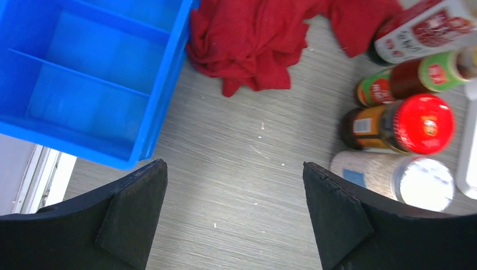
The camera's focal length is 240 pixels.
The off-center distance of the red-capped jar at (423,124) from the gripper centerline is 19.7 centimeters right.
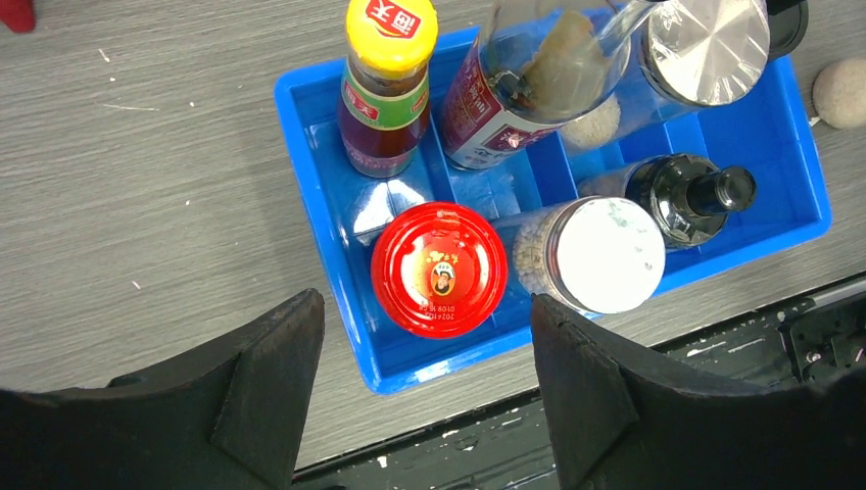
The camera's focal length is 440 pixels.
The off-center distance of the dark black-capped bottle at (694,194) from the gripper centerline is 14.8 centimeters right.
